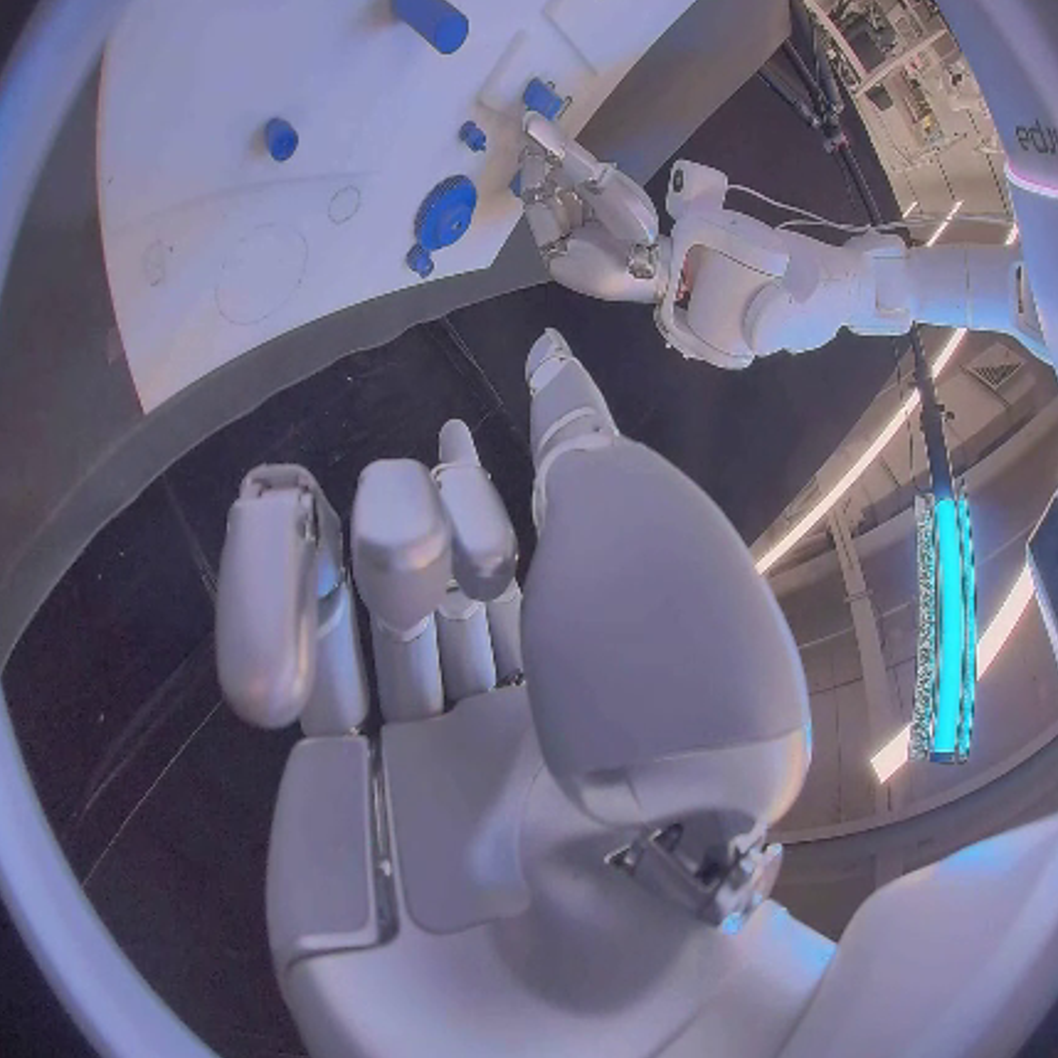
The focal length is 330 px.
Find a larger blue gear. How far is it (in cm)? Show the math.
Position in the image: (447, 213)
Opposite edges: (425, 245), (467, 181)
Span in the image = √((467 - 425)² + (245 - 181)²) = 77 px
Actual span ≈ 5.6 cm
Depth = focal length × actual span / span in the image = 330 × 5.6 / 77 = 24.0 cm
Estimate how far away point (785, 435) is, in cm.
105.4
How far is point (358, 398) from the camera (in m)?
0.711
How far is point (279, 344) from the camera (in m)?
0.203
